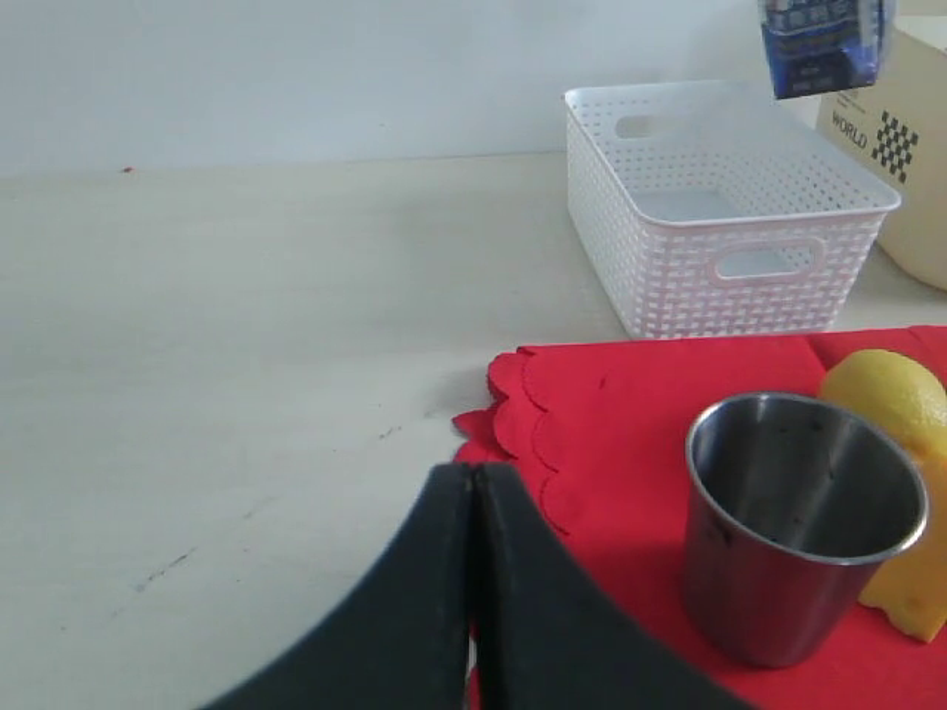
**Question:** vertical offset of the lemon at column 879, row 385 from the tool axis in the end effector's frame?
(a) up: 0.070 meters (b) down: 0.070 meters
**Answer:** (b)

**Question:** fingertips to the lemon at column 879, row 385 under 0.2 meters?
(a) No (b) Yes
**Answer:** (a)

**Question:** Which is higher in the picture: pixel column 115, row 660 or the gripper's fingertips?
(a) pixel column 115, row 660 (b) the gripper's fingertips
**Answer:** (b)

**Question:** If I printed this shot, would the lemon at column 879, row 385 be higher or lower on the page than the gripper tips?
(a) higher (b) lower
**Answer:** (a)

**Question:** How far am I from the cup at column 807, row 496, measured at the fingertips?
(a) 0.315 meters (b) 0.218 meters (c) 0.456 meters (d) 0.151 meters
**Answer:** (b)

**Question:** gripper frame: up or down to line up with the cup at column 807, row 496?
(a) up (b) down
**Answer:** (b)

